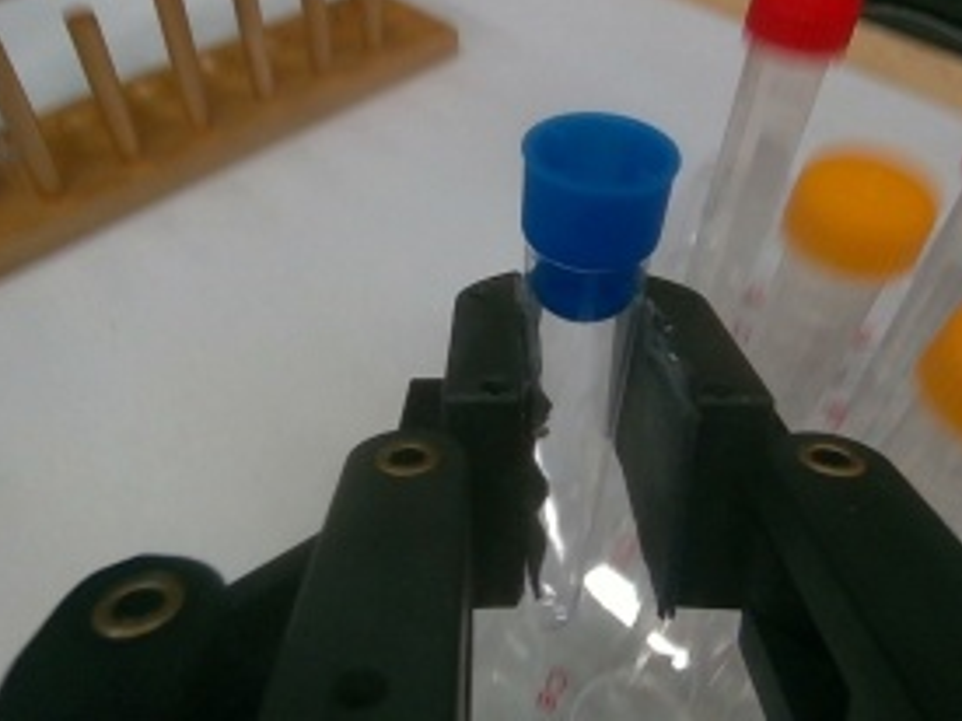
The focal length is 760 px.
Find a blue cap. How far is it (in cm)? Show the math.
Location: (599, 155)
Edge pixels: (599, 113), (599, 316)
Apparent size = 316 - 113 = 203 px
Physical size ≈ 1.9 cm
Distance from the camera = focal length · physical size / apparent size = 760 · 1.9 / 203 = 7.1 cm
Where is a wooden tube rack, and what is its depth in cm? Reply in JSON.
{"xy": [159, 127], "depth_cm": 30.2}
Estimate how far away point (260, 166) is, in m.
0.31
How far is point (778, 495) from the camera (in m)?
0.07
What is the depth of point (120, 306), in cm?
25.6
